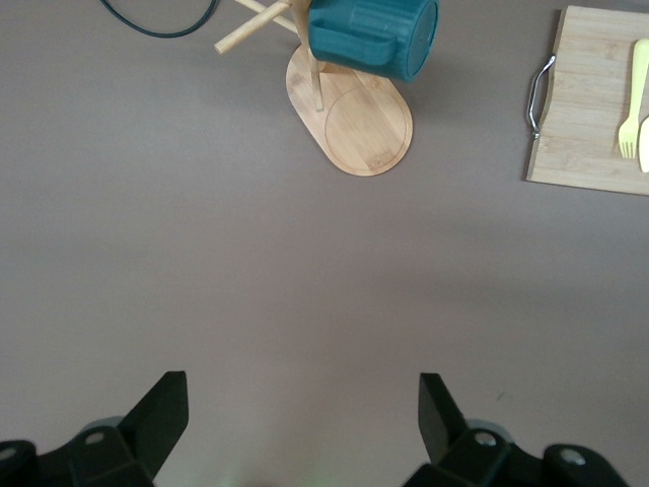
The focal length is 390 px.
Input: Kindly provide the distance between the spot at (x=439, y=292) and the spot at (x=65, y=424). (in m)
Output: 0.702
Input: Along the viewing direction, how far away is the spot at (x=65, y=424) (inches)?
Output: 27.7
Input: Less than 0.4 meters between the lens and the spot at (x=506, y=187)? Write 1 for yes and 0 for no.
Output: 0
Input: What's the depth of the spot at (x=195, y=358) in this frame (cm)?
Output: 67.0
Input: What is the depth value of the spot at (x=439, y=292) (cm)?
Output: 63.4
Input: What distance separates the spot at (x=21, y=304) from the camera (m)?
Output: 0.663
